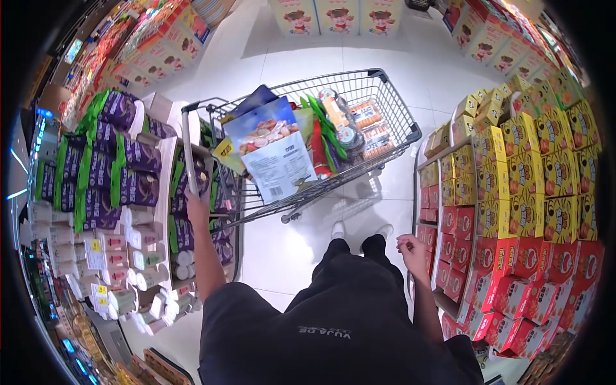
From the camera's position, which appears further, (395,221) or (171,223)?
(395,221)

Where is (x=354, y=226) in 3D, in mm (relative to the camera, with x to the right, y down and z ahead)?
(317, 219, 1358)

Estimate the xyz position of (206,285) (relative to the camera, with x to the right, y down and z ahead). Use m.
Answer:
(-0.234, 0.203, 0.366)

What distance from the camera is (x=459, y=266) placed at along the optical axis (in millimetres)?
642

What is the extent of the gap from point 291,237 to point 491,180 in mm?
1270

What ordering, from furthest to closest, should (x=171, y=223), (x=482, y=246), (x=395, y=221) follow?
1. (x=395, y=221)
2. (x=171, y=223)
3. (x=482, y=246)

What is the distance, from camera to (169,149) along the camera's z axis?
0.781 metres

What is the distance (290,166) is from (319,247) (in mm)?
933

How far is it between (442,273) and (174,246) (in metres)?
1.392

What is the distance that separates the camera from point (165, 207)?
764mm

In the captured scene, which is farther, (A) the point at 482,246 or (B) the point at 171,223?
(B) the point at 171,223

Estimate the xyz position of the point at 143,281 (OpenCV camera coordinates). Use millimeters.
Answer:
(-755, 387, 584)

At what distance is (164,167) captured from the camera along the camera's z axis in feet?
2.556

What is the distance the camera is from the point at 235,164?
642 millimetres

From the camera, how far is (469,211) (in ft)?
2.064

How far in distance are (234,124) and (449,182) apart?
98.2cm

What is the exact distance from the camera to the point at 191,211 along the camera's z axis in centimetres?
50.2

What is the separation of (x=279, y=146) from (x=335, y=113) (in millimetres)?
264

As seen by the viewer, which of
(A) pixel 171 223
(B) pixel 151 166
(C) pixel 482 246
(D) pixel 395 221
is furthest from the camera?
(D) pixel 395 221

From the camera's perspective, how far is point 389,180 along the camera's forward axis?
4.450 feet

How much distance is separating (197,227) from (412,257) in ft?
1.914

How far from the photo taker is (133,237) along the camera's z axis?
595 millimetres

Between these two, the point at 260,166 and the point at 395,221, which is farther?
the point at 395,221
